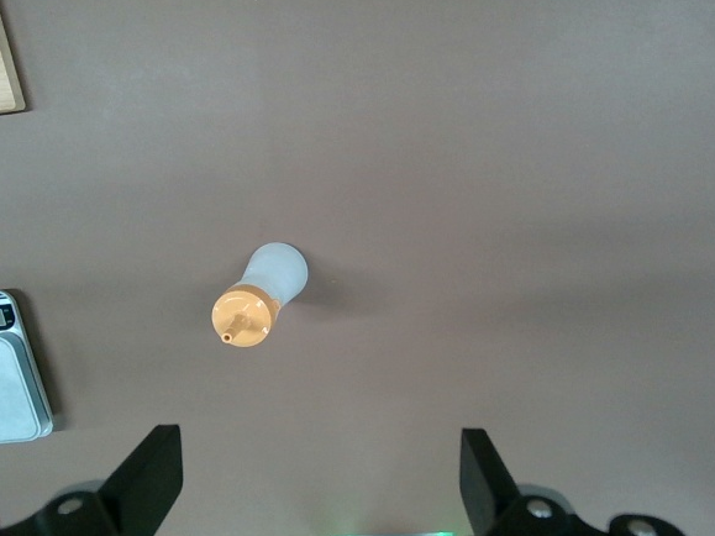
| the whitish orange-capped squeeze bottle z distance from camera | 41.4 centimeters |
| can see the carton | false |
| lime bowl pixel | no lime bowl in view |
